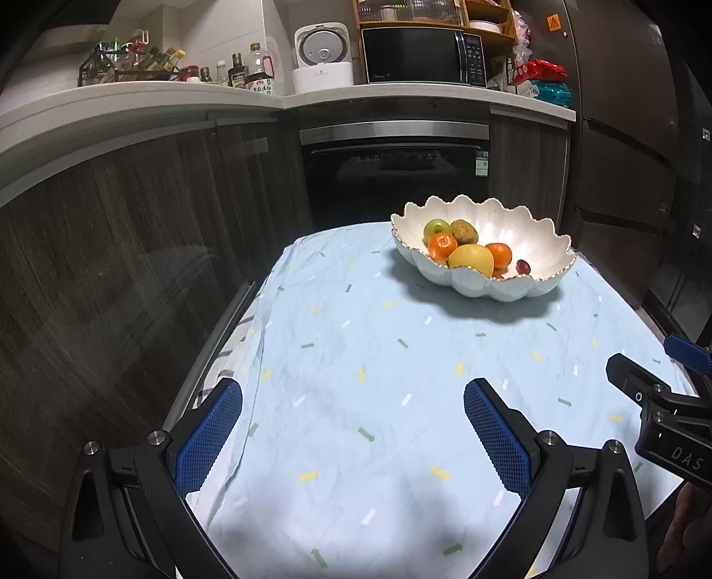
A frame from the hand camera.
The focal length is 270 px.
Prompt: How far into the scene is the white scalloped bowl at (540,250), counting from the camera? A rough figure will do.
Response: 371 mm.

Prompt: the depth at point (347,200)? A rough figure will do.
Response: 841 mm.

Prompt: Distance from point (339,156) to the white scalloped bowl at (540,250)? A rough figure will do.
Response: 631 mm.

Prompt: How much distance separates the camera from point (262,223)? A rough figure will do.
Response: 597 mm.

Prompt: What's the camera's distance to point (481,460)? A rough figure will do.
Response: 169 mm.

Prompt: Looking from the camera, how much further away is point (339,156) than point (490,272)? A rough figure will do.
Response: 431 mm.

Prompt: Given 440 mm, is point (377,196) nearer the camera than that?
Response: No.

